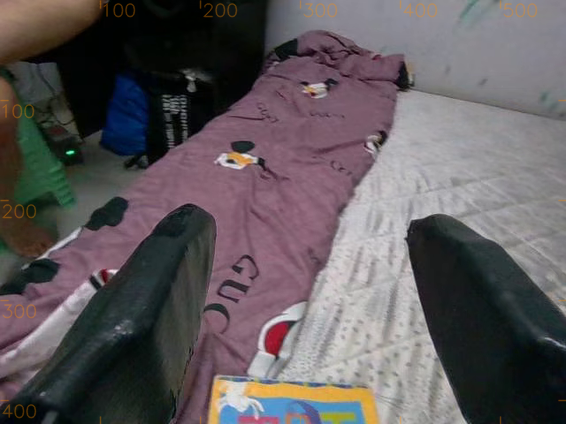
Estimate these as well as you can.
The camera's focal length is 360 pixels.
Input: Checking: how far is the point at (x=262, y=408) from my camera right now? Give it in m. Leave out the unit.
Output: 0.40
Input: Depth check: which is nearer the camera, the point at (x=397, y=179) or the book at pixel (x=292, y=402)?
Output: book at pixel (x=292, y=402)
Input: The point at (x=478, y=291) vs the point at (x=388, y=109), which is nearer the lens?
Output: point at (x=478, y=291)
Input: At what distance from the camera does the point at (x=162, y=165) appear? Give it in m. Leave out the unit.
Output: 0.76
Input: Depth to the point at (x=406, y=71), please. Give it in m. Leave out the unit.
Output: 1.23
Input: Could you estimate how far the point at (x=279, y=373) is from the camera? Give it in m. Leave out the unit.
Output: 0.44
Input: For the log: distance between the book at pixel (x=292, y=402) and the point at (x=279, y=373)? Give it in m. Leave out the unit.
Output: 0.04
